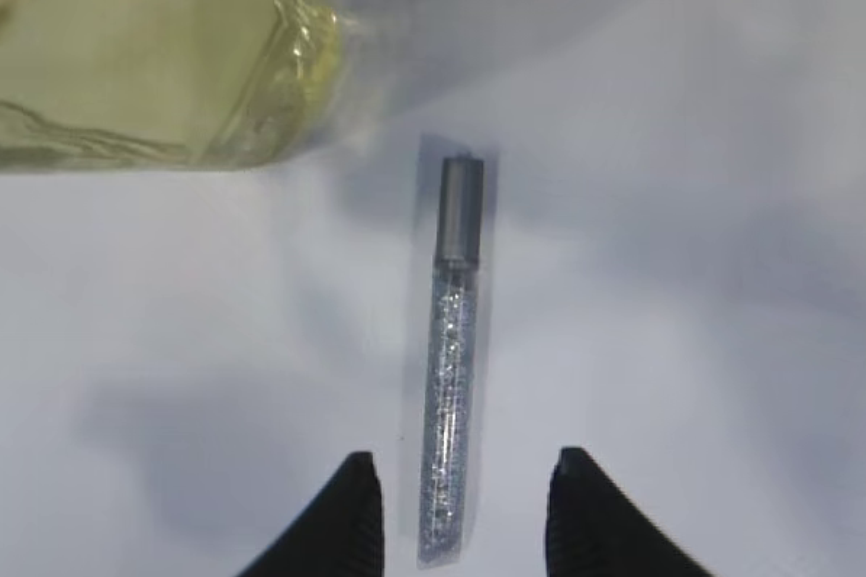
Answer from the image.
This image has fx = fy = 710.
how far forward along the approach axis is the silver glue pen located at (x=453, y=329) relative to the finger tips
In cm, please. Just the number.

9.4

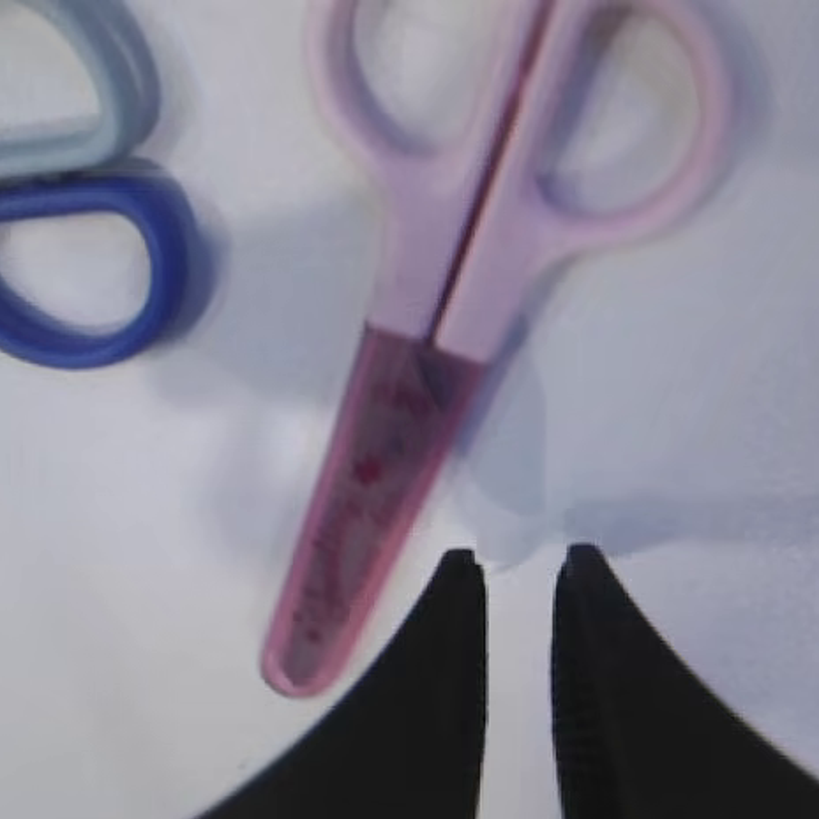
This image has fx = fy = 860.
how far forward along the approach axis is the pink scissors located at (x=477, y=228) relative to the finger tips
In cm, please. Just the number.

1.7

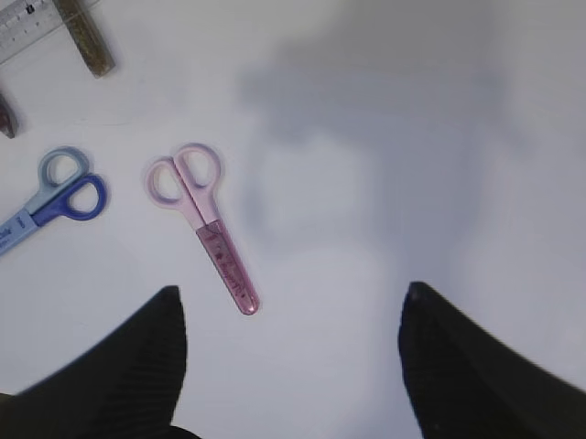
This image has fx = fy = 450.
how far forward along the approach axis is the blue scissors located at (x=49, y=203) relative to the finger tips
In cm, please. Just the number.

19.2

